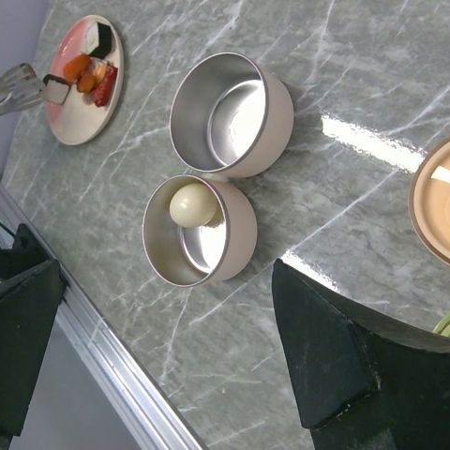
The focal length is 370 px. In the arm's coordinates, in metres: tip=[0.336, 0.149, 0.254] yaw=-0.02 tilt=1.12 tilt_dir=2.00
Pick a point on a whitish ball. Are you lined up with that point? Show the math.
Whitish ball: pixel (191, 203)
Where the gripper would land, going straight down: (356, 256)
Gap right in the image ≈ -0.155 m
Gap up in the image ≈ 0.055 m
Image right, in the arm's axes = (cos(yaw), sin(yaw)) = (cos(-0.02), sin(-0.02)) = (1.000, -0.020)
Image up, in the arm's axes = (-sin(yaw), cos(yaw)) = (0.020, 1.000)
Move = gap right × image right + gap up × image up = -0.155 × (1.000, -0.020) + 0.055 × (0.020, 1.000) = (-0.154, 0.058) m
New position = tip + move = (0.336, 0.149) + (-0.154, 0.058) = (0.182, 0.207) m
Distance to move = √((-0.154)² + 0.058²) = 0.165 m
Lined up (within 0.02 m)? 0.165 ≥ 0.02, so no
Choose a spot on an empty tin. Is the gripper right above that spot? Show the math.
Empty tin: pixel (232, 108)
Where the gripper would land, going straight down: (356, 256)
Gap right in the image ≈ -0.122 m
Gap up in the image ≈ 0.163 m
Image right, in the arm's axes = (cos(yaw), sin(yaw)) = (cos(-0.02), sin(-0.02)) = (1.000, -0.020)
Image up, in the arm's axes = (-sin(yaw), cos(yaw)) = (0.020, 1.000)
Move = gap right × image right + gap up × image up = -0.122 × (1.000, -0.020) + 0.163 × (0.020, 1.000) = (-0.119, 0.165) m
New position = tip + move = (0.336, 0.149) + (-0.119, 0.165) = (0.217, 0.314) m
Distance to move = √((-0.119)² + 0.165²) = 0.203 m
Lined up (within 0.02 m)? 0.203 ≥ 0.02, so no
